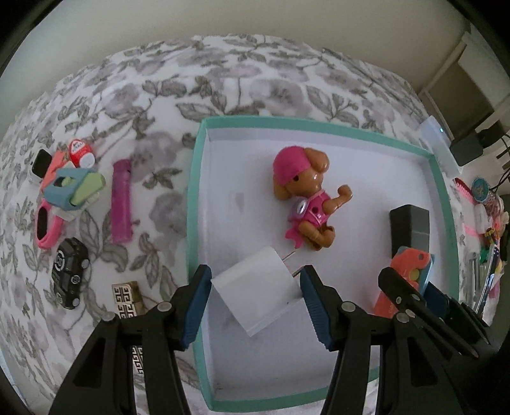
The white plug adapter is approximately 40 millimeters in width.
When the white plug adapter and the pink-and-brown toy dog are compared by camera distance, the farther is the pink-and-brown toy dog.
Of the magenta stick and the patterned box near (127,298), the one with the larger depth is the magenta stick.
